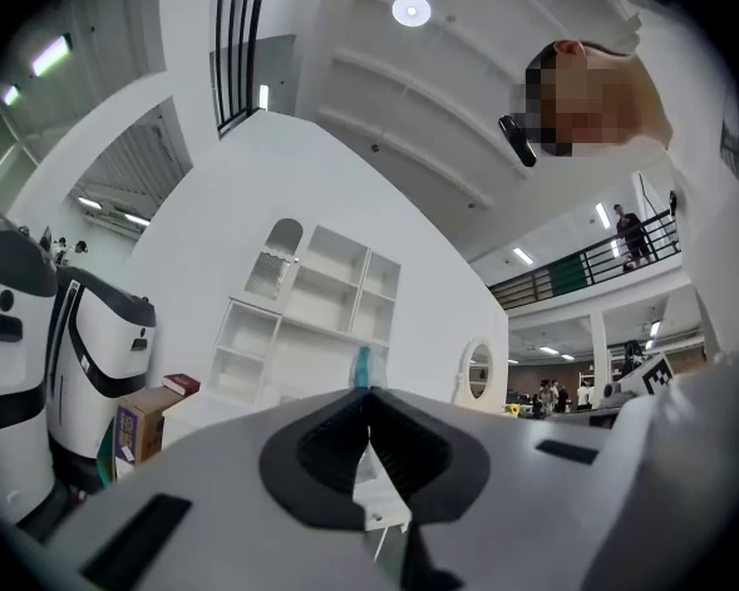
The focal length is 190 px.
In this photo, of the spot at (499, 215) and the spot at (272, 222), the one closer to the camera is the spot at (272, 222).
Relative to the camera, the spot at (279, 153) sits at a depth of 1.56 m.
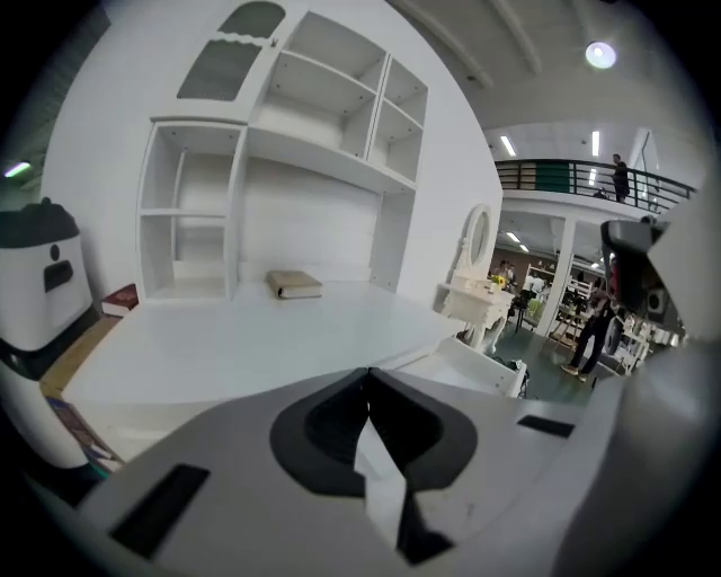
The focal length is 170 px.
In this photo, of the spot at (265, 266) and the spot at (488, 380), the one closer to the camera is the spot at (488, 380).
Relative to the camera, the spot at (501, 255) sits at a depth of 5.64 m.
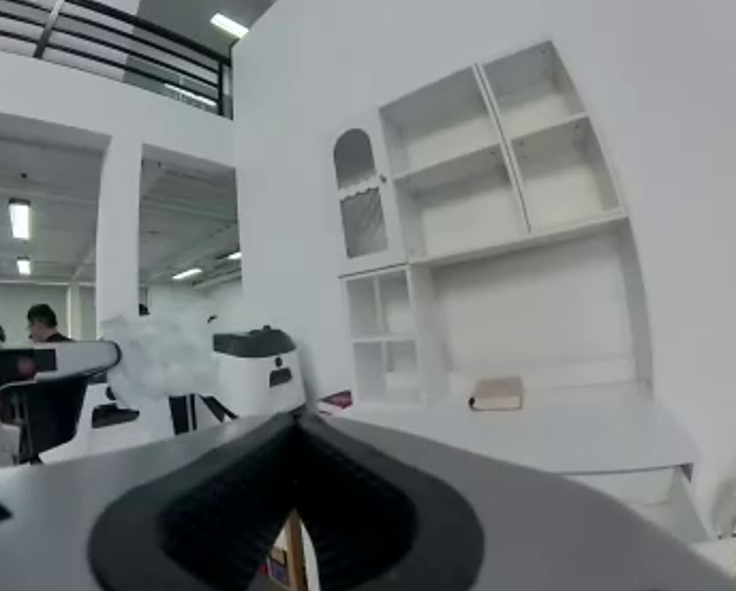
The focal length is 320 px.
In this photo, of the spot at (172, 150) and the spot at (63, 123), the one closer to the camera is the spot at (63, 123).
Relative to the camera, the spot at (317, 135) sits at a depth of 1.72 m.
